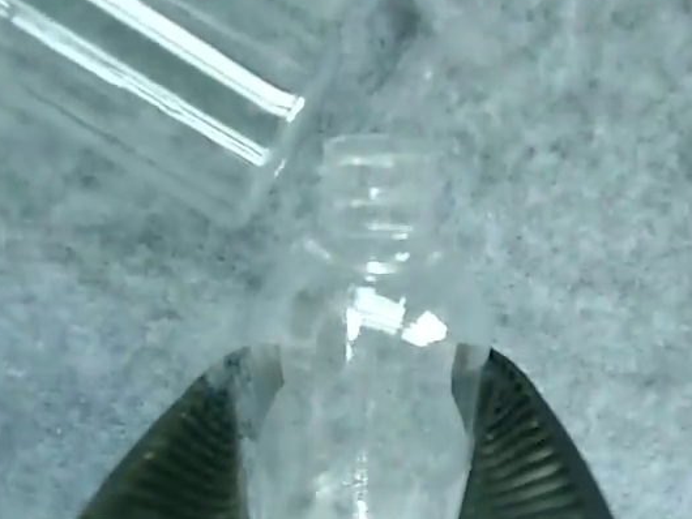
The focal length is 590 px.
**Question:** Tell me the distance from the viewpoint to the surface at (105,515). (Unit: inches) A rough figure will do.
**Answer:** 3in.

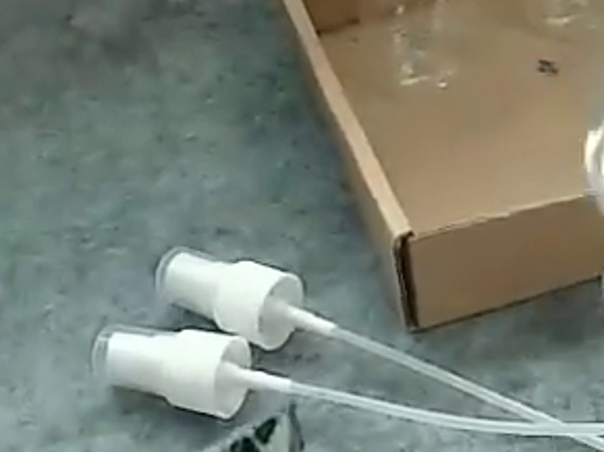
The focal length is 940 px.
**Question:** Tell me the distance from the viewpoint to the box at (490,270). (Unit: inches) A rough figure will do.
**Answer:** 10in.

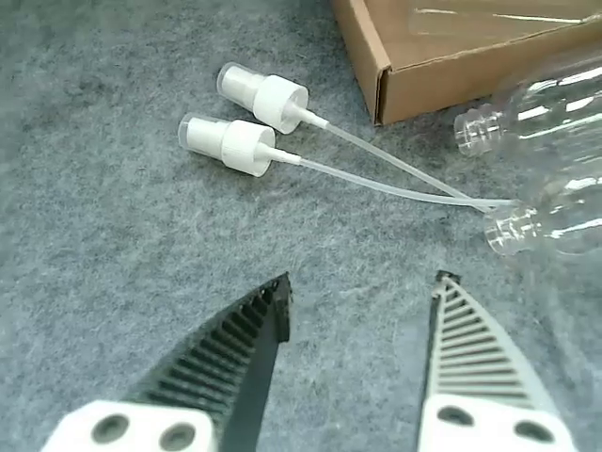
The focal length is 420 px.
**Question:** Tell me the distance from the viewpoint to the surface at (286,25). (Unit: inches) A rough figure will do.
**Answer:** 9in.

